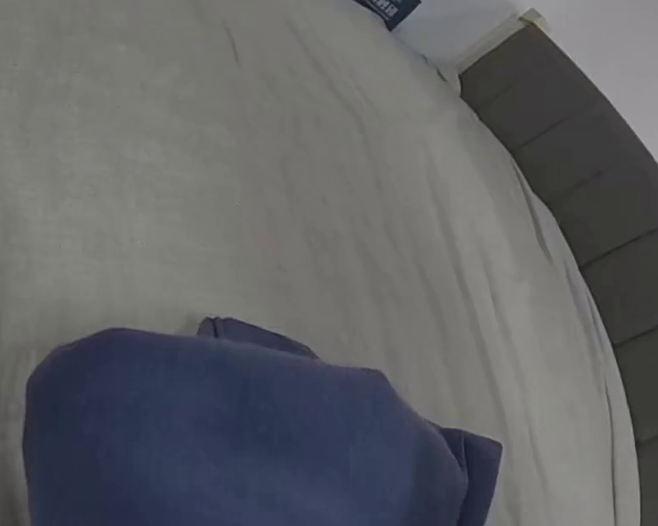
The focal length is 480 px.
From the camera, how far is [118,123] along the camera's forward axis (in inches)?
7.23

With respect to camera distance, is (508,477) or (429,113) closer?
(508,477)

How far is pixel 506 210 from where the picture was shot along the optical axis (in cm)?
68.5

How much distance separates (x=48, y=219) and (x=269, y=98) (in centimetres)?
19.5

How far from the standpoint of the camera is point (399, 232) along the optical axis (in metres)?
0.340

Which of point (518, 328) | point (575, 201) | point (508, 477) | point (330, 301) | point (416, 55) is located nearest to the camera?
point (330, 301)

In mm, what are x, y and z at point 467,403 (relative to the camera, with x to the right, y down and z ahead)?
(93, 85, 301)

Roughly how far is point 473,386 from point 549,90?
3.093 feet

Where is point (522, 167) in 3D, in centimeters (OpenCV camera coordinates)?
(41.4, -21.9, 100.2)

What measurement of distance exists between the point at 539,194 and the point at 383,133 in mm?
642

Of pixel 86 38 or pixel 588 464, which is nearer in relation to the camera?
pixel 86 38

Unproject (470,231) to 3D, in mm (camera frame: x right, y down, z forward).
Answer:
(143, -36, 487)

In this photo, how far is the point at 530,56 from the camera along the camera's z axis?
1.088 meters

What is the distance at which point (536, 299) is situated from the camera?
580 mm

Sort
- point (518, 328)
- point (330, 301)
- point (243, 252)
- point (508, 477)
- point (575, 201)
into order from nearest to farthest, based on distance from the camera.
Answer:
point (243, 252) → point (330, 301) → point (508, 477) → point (518, 328) → point (575, 201)

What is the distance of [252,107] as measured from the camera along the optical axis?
27.6 cm

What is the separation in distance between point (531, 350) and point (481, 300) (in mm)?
113

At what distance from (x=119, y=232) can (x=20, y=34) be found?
113 millimetres

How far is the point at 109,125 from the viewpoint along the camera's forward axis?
17.9cm

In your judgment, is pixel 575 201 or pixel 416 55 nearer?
pixel 575 201

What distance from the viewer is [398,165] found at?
0.414 meters

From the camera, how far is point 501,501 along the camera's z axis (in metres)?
0.281

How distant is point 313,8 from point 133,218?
520 millimetres
